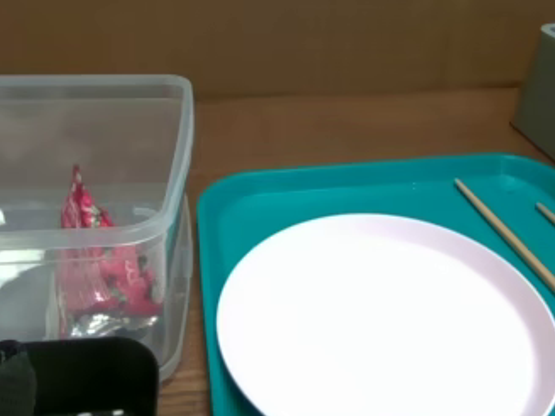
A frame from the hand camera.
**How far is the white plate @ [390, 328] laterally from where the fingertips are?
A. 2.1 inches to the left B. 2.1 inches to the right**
B

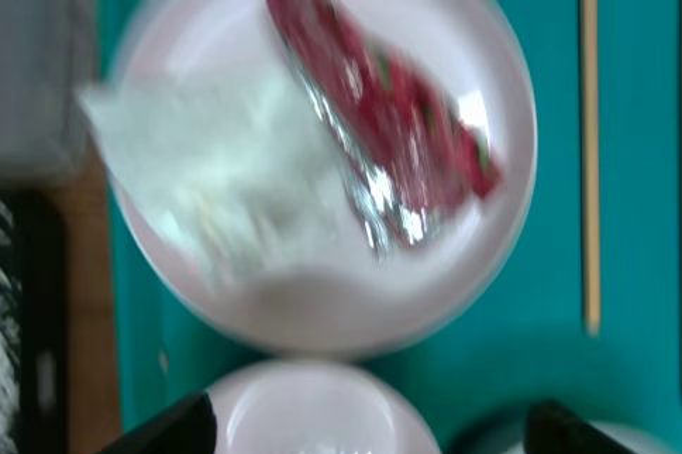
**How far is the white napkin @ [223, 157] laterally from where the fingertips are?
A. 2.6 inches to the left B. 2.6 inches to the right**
A

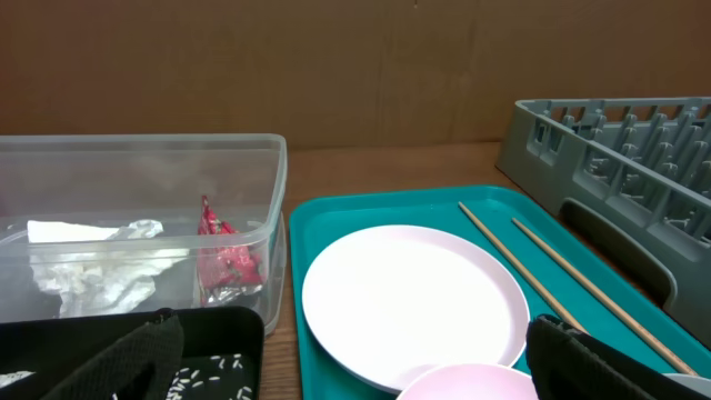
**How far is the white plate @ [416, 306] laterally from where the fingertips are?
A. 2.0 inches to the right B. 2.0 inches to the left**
A

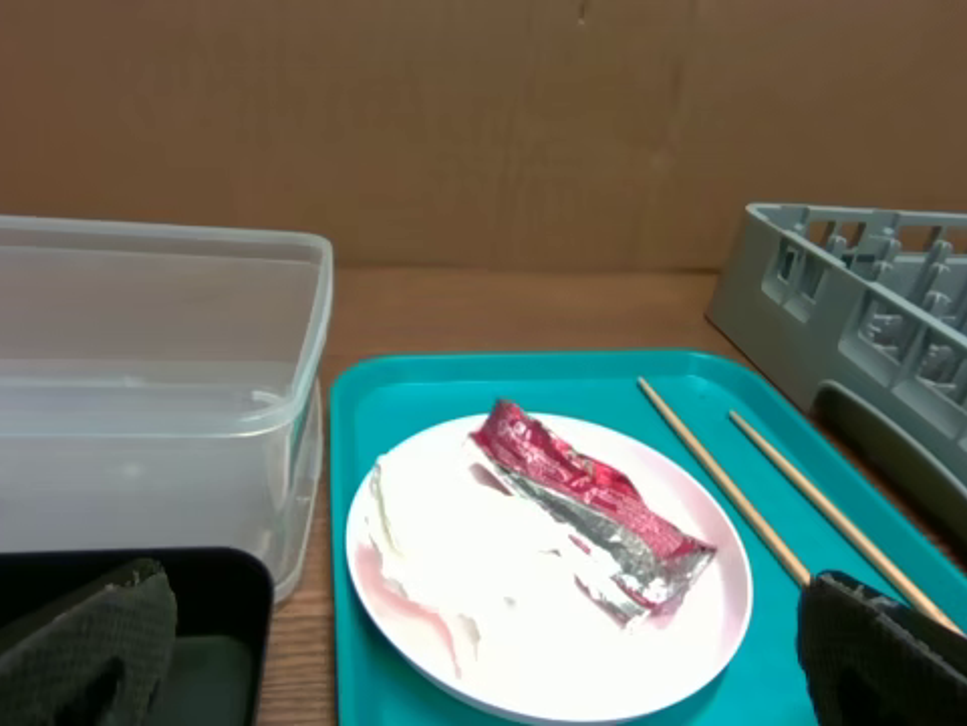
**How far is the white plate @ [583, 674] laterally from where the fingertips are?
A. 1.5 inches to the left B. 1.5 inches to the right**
B

